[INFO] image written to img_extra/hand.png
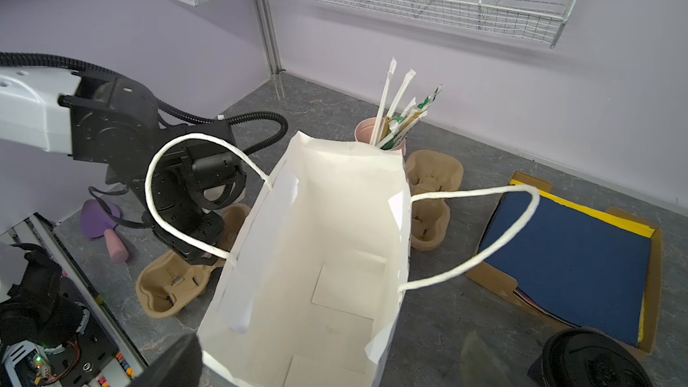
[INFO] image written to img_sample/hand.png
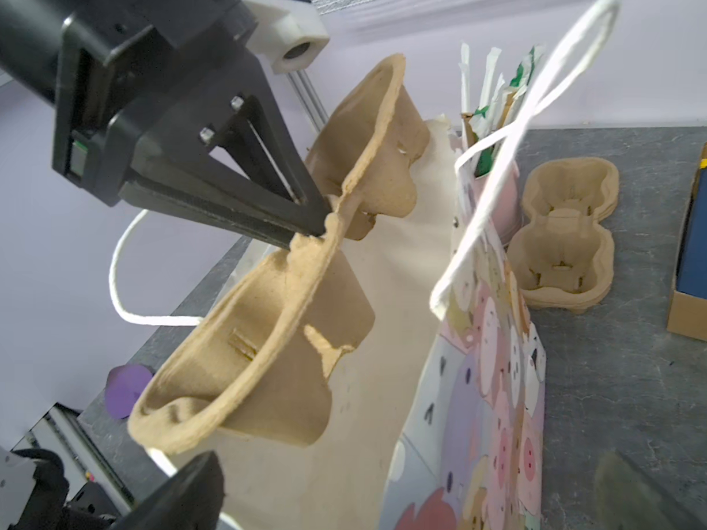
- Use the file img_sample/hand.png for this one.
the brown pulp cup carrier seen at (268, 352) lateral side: Left.
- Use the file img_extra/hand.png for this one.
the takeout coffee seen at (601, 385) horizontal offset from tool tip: 10 inches to the right.
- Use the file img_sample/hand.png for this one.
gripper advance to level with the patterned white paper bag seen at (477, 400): 3 inches.
